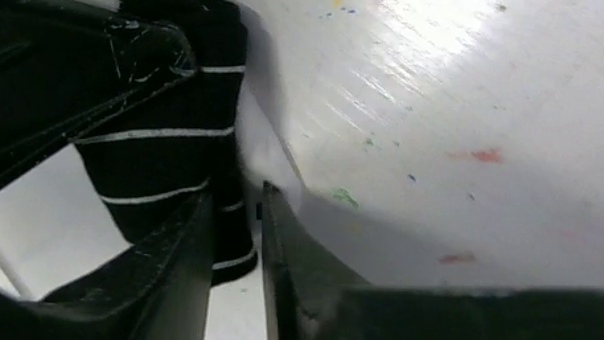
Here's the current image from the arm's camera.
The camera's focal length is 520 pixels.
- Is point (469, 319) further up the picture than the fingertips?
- No
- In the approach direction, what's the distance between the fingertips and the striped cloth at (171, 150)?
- 0.6 centimeters
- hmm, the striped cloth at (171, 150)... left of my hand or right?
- Left
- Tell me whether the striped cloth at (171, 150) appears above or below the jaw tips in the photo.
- Above
